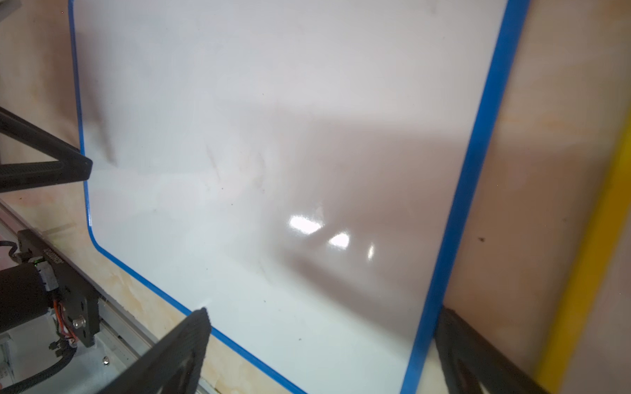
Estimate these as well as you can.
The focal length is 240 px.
Query: how much further back is the surface at [327, 374] compared to the surface at [538, 313]
a: 4.7 cm
b: 2.2 cm
c: 1.0 cm
d: 0.5 cm
Result: a
Query: quick q: the surface at [372, 380] under 30 cm from the cam?
a: Yes
b: No
Result: a
Query: Quick sanity check: the surface at [159, 61] more than 22 cm out from the camera?
a: No
b: Yes
Result: a
Query: Is the surface at [471, 237] more remote from the camera than the surface at [218, 153]?
a: No
b: Yes
Result: a
Query: If you measured straight from the surface at [538, 313] to the surface at [159, 61] with a ruler, what would you get?
a: 22.7 cm
b: 32.9 cm
c: 15.7 cm
d: 47.6 cm
Result: a
Query: Distance from the surface at [327, 374] to the surface at [372, 380]?
a: 5.6 cm
b: 0.6 cm
c: 2.6 cm
d: 1.2 cm
Result: c
